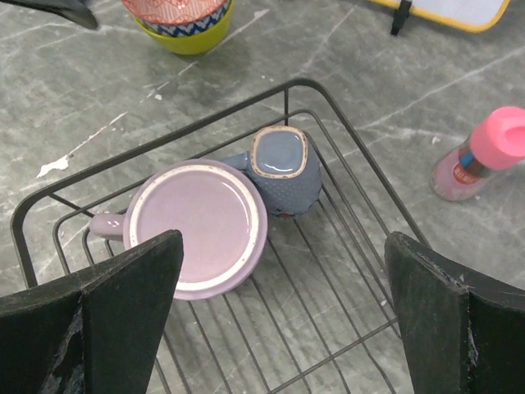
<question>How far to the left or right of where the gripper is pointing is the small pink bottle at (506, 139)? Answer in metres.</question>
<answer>0.159 m right</answer>
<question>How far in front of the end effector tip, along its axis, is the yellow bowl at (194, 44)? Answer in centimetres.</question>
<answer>Approx. 28.9 cm</answer>
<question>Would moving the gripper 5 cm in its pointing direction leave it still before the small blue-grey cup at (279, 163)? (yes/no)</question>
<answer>Yes</answer>
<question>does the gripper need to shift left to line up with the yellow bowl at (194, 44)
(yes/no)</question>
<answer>Yes</answer>
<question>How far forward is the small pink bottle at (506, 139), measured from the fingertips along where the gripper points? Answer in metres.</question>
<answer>Approx. 0.118 m</answer>
